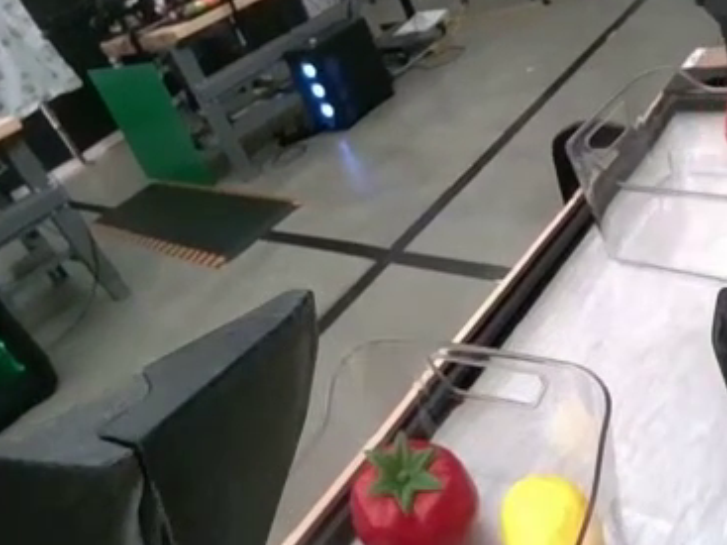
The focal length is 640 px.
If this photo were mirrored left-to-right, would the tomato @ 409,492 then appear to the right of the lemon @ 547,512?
yes
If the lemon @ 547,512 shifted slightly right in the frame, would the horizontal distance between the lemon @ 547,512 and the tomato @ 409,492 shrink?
no
